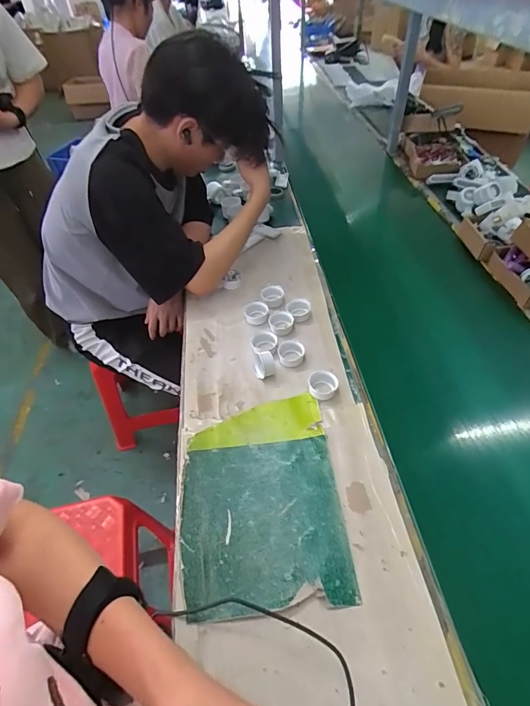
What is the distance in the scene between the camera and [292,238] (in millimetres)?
1098

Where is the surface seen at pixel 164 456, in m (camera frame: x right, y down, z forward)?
(-0.370, 0.381, 1.436)

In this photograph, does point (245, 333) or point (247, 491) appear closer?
point (247, 491)

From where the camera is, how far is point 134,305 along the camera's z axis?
40.21 inches

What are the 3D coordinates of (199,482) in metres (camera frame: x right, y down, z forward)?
(-0.105, 0.208, 0.631)

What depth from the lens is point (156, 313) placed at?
0.97 meters

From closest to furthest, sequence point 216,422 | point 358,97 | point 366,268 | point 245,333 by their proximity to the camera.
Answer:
point 216,422, point 245,333, point 366,268, point 358,97

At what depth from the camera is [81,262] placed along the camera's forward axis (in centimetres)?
93.0

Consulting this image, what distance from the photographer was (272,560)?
551 millimetres

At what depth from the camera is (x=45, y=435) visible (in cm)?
154.8

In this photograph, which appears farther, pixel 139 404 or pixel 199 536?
pixel 139 404

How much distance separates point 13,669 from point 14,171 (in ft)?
4.88

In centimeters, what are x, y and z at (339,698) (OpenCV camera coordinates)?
(8.5, 39.6, 44.9)

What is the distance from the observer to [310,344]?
82.4 centimetres

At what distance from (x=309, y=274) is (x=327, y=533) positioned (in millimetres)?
617

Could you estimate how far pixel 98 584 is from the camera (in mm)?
296

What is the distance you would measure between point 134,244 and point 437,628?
85.3 cm

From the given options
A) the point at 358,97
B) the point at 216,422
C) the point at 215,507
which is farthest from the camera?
the point at 358,97

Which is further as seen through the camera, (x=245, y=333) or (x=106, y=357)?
(x=106, y=357)

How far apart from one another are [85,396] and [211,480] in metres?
1.16

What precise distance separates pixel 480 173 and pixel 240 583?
1.27 meters

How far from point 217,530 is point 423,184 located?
1240mm

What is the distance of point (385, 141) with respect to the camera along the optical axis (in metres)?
1.55
